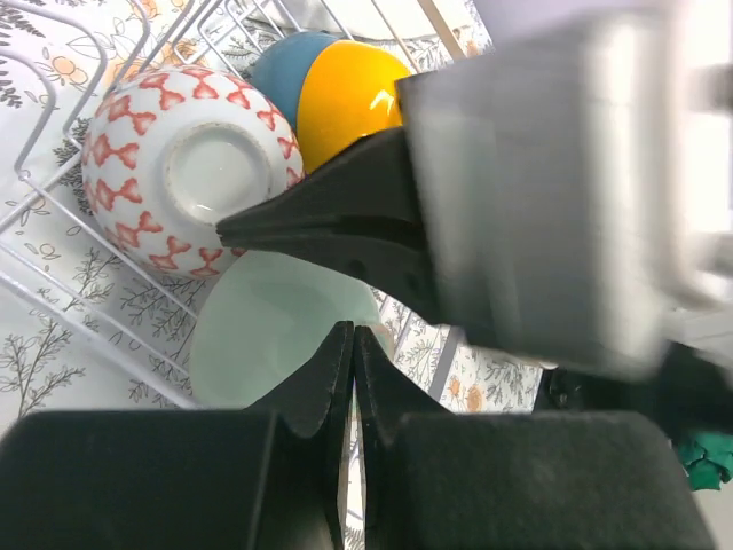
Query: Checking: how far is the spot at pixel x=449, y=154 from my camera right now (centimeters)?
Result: 9.9 cm
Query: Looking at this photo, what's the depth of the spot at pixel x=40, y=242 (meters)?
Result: 0.229 m
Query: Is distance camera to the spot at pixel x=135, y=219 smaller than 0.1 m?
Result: no
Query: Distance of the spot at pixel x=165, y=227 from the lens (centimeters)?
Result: 20.6 cm
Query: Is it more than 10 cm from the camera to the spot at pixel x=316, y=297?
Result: yes
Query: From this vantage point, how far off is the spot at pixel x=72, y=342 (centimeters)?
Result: 23.3 cm
